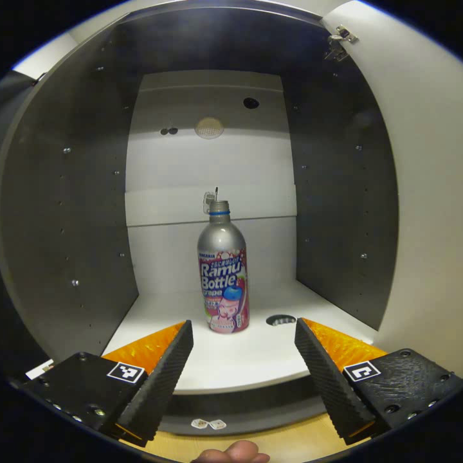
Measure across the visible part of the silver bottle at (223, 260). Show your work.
Real size ≈ 5.5 cm
Edges: (198, 262), (246, 260)
Apparent size = √((246 - 198)² + (262 - 260)²) = 48 px
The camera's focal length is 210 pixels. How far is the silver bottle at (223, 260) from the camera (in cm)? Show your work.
Depth = focal length × real size / apparent size = 210 × 5.5 / 48 = 24.1 cm
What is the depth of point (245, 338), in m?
0.225
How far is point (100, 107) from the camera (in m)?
0.177
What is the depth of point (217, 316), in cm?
23.7
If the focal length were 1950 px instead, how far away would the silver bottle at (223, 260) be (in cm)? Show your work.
Depth = focal length × real size / apparent size = 1950 × 5.5 / 48 = 223.4 cm
